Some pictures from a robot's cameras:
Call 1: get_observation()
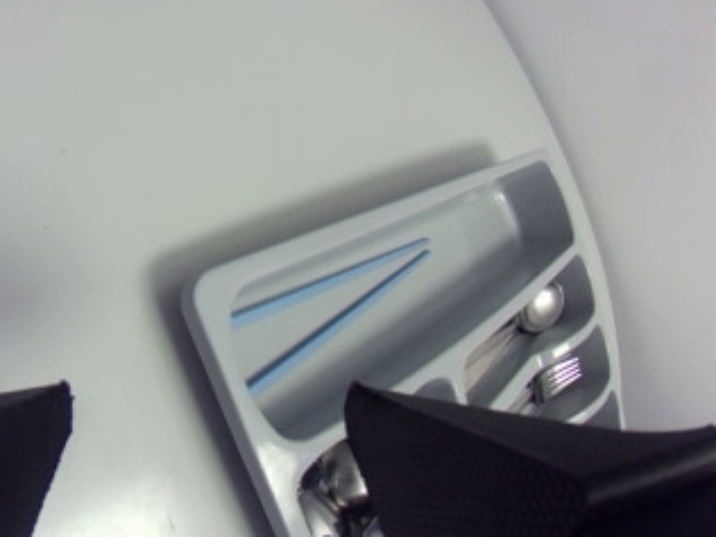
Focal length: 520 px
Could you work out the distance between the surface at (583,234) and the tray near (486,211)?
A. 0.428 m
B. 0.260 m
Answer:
B.
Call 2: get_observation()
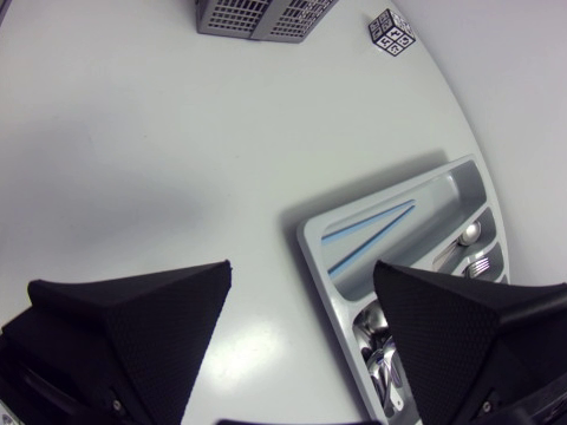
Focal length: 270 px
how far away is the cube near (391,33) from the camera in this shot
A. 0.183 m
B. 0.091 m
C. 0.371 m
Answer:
C.
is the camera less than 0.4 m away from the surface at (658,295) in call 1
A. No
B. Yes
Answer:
A.
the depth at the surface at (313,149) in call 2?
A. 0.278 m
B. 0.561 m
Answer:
A.
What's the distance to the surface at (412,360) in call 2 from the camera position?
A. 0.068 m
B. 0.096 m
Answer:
A.
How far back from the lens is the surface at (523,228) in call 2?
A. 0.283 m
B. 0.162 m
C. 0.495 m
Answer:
C.
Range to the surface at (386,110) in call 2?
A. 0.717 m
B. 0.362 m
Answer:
B.
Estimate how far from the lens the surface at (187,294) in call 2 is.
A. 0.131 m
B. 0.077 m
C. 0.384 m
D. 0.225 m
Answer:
B.
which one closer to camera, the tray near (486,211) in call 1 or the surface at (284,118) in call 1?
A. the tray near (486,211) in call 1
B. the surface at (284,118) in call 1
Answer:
B.
